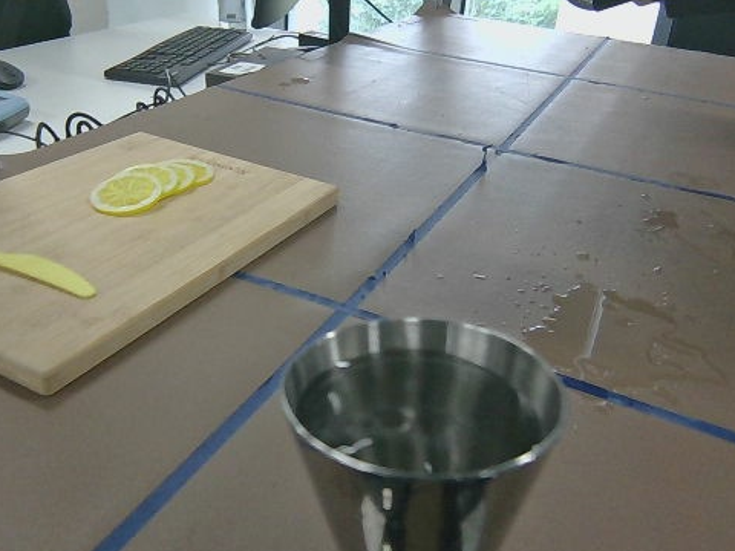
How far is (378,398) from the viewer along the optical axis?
5.48 inches

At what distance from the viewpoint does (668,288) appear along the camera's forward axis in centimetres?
56.3

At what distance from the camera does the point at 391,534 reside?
11.1cm

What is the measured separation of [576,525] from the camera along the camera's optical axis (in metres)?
0.353

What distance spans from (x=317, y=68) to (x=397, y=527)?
1036 millimetres

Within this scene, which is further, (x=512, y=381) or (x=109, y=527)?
(x=109, y=527)

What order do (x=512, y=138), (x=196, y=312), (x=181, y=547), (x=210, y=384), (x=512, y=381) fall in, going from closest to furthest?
(x=512, y=381)
(x=181, y=547)
(x=210, y=384)
(x=196, y=312)
(x=512, y=138)

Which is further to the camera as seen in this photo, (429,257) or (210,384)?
(429,257)

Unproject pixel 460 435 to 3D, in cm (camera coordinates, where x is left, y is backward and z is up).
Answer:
(-1.8, -13.7, -3.0)

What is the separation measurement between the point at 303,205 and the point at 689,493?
0.361 m

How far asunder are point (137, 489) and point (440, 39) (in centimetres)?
114.5

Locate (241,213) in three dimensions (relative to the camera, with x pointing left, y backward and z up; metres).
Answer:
(0.103, -0.581, 0.051)

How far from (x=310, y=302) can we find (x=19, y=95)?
0.914m

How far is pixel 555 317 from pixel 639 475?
0.494 ft

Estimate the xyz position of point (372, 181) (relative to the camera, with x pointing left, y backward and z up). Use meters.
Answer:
(-0.005, -0.707, 0.094)

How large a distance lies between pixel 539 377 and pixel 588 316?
0.415 metres

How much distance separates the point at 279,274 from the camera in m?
0.535

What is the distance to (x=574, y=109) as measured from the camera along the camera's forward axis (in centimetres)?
97.9

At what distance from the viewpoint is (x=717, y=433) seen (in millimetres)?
418

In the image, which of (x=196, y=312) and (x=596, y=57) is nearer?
(x=196, y=312)

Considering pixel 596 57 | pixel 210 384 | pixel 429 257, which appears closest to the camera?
pixel 210 384

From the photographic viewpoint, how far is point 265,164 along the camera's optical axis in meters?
0.726

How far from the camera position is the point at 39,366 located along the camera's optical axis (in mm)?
395
